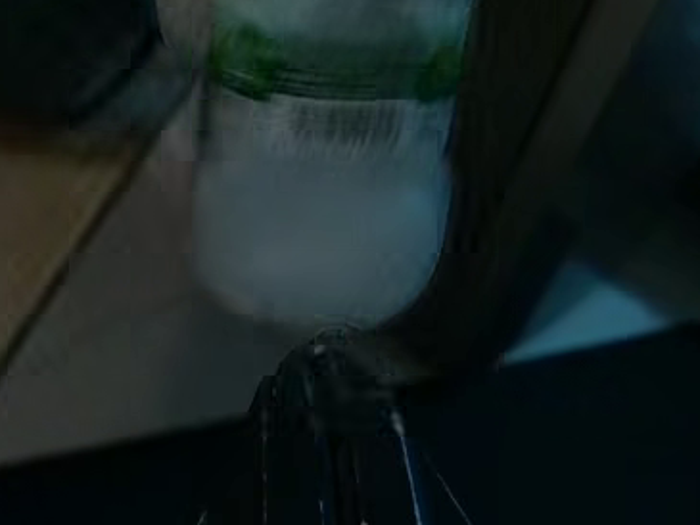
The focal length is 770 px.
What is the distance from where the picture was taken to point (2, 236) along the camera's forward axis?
0.720ft

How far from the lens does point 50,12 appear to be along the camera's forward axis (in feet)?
0.752

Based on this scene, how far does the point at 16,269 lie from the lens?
213 mm

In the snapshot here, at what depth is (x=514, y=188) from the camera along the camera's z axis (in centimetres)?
94.2

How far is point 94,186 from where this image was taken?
24.2 centimetres

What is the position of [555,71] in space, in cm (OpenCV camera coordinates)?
(21.5, -20.2, 86.1)

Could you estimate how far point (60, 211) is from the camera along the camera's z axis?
0.763 feet

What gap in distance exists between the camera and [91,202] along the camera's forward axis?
9.35 inches

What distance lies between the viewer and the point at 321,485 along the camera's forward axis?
7.5 cm

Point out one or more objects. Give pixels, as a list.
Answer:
- bottle (330,92)

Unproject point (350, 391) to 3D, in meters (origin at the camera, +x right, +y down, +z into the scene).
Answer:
(0.000, 0.015, 0.088)
